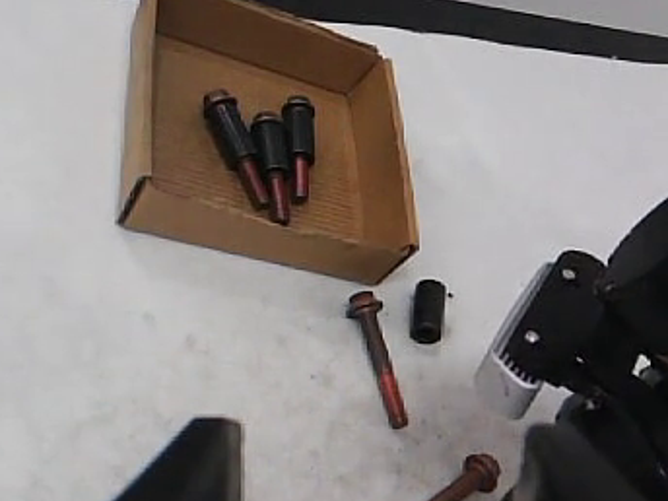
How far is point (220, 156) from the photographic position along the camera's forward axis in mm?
535

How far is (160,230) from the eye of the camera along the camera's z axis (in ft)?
1.572

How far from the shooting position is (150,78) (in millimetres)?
496

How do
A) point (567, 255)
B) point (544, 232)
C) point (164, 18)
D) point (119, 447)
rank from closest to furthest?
point (567, 255), point (119, 447), point (164, 18), point (544, 232)

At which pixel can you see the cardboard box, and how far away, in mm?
[261, 220], 480 mm

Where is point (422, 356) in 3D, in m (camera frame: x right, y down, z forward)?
(0.048, 0.058, 0.522)

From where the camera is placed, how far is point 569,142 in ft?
2.350

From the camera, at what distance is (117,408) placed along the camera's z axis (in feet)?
1.384

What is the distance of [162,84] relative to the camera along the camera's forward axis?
21.51 inches

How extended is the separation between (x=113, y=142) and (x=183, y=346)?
0.403ft

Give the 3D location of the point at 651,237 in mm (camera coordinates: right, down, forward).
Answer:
(112, -4, 333)

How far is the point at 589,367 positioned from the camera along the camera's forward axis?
353 millimetres

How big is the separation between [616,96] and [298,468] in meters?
0.485

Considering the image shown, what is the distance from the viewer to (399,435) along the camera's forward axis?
0.485 meters

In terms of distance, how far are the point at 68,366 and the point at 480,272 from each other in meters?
0.263

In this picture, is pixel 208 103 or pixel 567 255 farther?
pixel 208 103

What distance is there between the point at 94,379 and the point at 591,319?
215 mm

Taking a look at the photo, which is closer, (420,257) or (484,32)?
(420,257)
